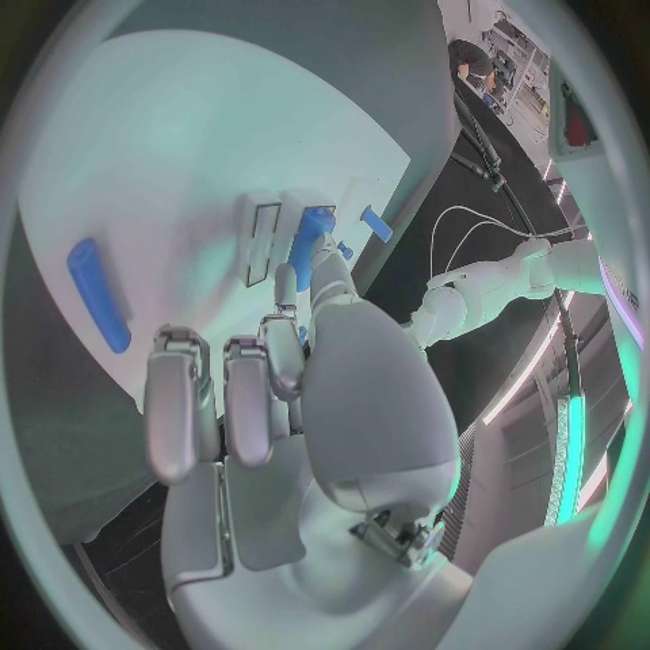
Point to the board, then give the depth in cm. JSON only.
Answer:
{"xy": [178, 163], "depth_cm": 5.3}

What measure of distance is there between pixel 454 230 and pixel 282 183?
70.3 cm

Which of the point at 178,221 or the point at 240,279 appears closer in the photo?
the point at 178,221

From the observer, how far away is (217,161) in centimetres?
6.7

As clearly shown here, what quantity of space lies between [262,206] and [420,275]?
71.8 cm

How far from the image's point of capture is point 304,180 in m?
0.118

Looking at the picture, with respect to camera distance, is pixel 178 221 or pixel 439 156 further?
pixel 439 156

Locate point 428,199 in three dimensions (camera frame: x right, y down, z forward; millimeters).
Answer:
(402, -366, 541)

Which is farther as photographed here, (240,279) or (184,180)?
(240,279)

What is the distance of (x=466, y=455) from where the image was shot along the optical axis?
3.796 feet

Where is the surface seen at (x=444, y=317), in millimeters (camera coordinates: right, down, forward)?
(239, -10, 299)

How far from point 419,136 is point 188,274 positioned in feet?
1.072

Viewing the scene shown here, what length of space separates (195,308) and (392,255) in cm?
72.5

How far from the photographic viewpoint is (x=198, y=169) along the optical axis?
63mm

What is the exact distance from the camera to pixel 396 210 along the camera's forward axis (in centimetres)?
36.1

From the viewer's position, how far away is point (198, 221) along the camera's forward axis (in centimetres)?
7.9

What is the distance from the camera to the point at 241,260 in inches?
4.73

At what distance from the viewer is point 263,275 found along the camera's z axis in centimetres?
13.7
